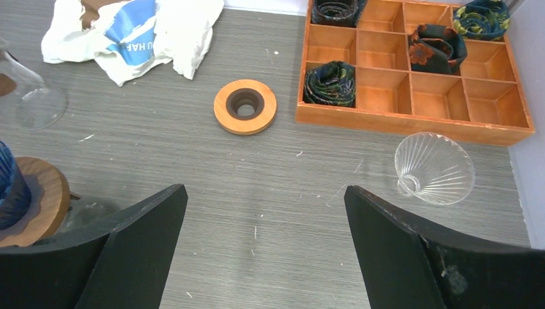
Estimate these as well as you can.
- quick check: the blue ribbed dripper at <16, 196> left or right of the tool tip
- Left
